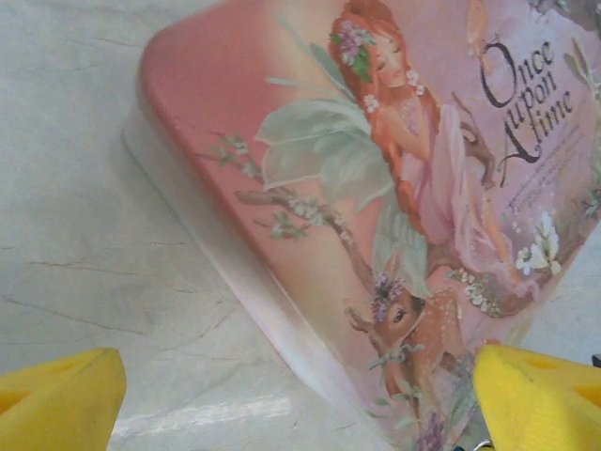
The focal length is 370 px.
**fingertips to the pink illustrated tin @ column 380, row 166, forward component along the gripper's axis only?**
approximately 5.2 centimeters

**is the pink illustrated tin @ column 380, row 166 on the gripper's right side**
yep

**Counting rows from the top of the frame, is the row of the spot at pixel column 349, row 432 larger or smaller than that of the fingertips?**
larger

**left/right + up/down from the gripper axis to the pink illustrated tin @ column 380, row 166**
2.8 centimeters right / 3.6 centimeters up

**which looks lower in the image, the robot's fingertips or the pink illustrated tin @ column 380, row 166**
the robot's fingertips

